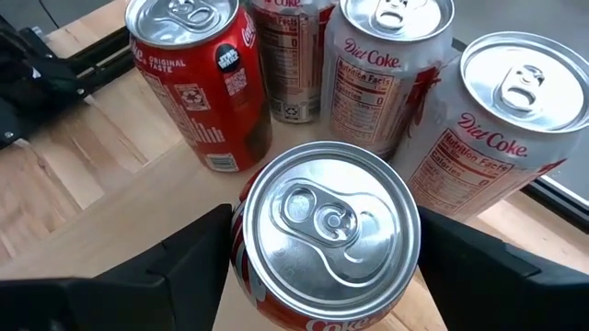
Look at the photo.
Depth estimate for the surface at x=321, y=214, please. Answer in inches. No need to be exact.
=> 4 inches
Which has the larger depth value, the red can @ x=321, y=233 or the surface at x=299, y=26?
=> the surface at x=299, y=26
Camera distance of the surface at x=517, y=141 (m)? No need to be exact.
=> 0.11 meters
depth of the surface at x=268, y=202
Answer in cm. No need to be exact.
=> 9 centimeters
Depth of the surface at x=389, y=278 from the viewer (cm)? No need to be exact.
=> 8 centimeters
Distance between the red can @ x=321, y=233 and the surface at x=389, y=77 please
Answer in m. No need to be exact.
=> 0.09 meters
